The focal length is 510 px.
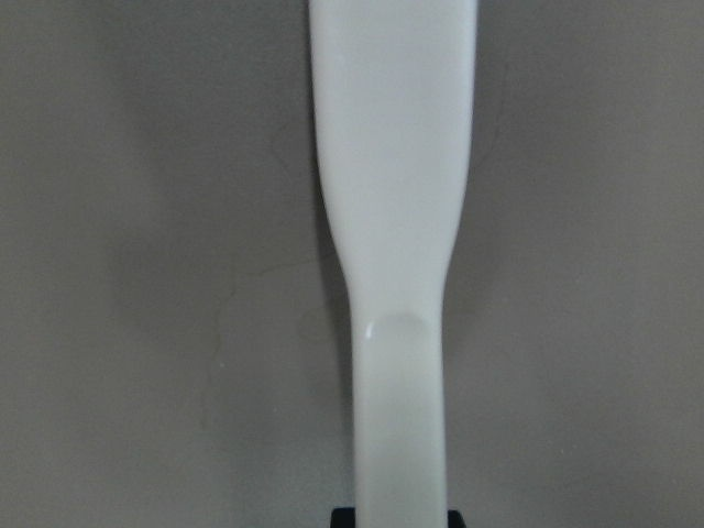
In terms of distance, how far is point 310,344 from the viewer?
192 millimetres

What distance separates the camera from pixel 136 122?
0.171 m

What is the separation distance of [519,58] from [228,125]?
0.333 ft

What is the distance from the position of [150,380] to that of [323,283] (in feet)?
0.248

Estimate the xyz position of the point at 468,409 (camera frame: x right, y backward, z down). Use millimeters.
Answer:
(45, -202, 58)

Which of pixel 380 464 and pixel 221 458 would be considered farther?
pixel 221 458

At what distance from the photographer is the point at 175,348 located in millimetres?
189

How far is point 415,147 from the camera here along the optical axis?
5.35 inches

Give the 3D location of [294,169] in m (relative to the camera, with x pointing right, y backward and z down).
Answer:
(-0.021, -0.177, -0.032)

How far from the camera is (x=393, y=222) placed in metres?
0.137

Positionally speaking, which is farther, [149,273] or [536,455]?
[536,455]

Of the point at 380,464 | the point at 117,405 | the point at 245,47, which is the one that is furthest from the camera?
the point at 117,405

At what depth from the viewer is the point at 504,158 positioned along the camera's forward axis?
18.0cm

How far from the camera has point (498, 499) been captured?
212 mm

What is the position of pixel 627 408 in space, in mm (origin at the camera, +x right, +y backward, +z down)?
(111, -205, 59)

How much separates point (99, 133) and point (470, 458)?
0.184 meters

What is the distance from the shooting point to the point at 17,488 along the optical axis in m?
0.199

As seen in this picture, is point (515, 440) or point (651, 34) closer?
point (651, 34)

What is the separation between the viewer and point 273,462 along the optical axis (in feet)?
0.664

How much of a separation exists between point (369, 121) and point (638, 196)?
113 mm

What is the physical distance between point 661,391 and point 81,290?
22.7 centimetres

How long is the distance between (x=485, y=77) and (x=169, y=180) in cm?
11.4

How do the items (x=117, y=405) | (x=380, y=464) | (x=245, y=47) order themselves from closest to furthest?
(x=380, y=464)
(x=245, y=47)
(x=117, y=405)
